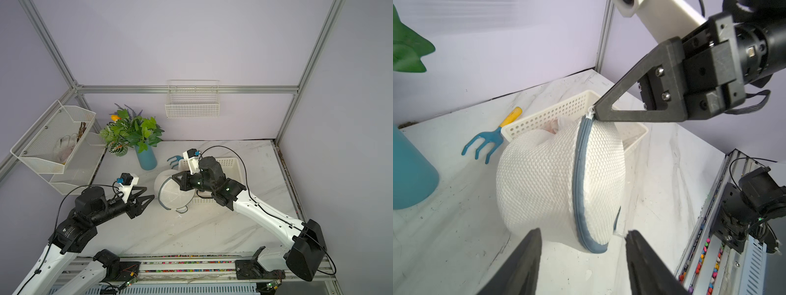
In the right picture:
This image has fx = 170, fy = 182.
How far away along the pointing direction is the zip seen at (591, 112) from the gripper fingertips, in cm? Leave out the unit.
9.3
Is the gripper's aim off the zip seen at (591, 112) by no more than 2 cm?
No.
